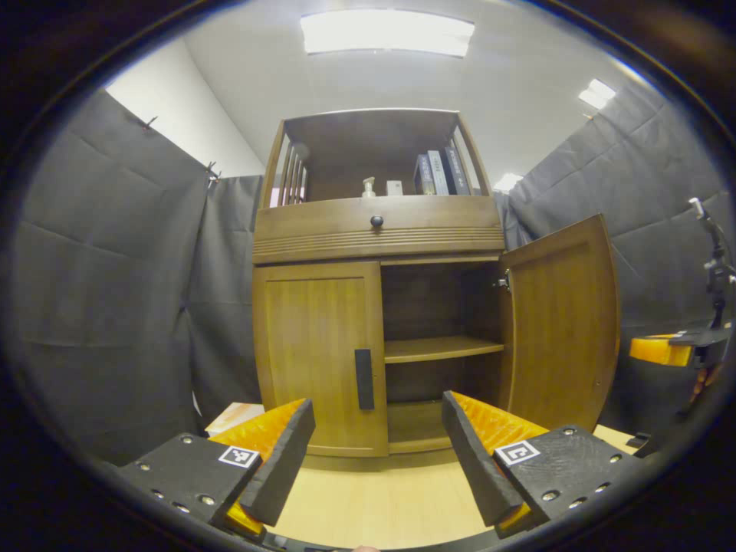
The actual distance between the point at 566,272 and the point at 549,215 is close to thirty-seven inches.
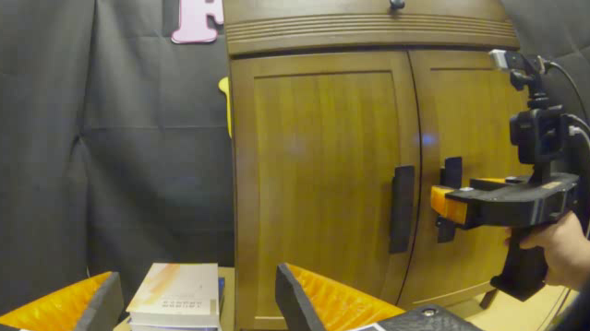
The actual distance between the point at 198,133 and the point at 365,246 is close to thirty-five inches.
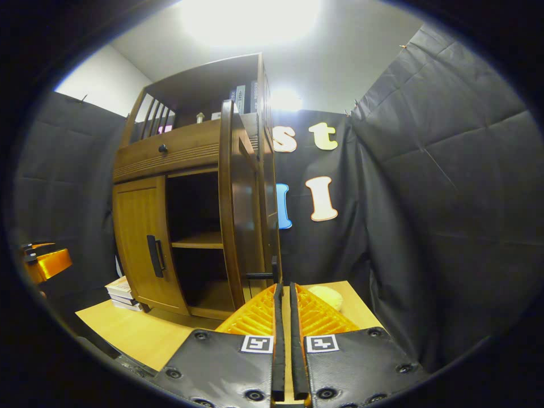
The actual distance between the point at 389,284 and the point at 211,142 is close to forty-three inches.
